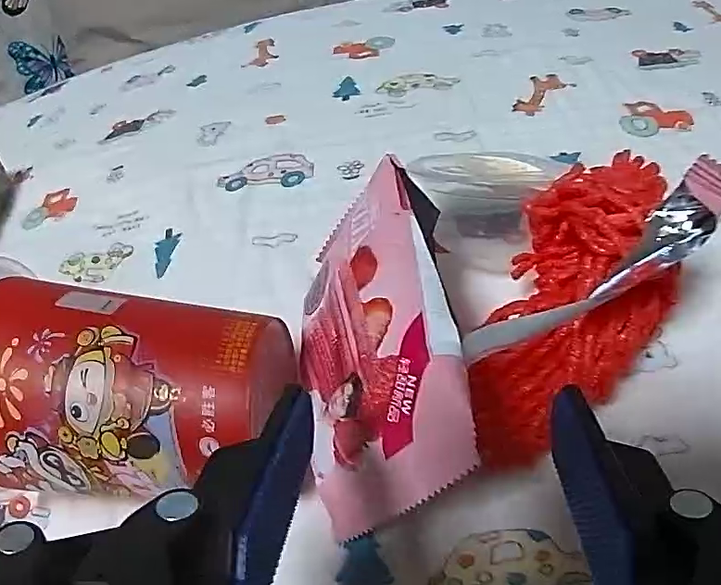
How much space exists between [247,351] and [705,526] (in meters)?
0.12

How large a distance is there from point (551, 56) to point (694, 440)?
27.5cm

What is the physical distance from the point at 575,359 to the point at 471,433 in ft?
0.20

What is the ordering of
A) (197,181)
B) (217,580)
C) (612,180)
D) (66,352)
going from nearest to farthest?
(217,580), (66,352), (612,180), (197,181)

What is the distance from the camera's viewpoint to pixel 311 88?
1.187 ft

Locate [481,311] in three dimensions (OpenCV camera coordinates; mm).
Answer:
(46, 7, 214)

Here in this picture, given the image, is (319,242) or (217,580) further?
(319,242)

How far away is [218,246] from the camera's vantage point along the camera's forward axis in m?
0.27

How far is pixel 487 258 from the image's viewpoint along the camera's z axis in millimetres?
229

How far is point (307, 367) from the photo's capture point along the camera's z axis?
18.1 centimetres

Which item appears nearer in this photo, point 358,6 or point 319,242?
point 319,242

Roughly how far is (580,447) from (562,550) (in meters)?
0.08

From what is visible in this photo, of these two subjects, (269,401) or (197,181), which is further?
(197,181)

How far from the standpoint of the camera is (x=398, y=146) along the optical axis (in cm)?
29.7

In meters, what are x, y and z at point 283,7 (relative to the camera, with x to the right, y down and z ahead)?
(-0.155, -0.523, 0.961)

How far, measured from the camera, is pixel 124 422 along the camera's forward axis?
14.4 centimetres

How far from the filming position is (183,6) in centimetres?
94.1

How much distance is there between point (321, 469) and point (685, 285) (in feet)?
0.51

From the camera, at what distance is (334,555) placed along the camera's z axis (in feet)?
0.54

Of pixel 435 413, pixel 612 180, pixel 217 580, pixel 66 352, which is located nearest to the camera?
pixel 217 580

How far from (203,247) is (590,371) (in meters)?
0.19

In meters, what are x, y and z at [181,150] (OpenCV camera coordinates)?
(-0.115, -0.087, 0.341)

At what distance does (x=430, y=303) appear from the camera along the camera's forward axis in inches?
5.49
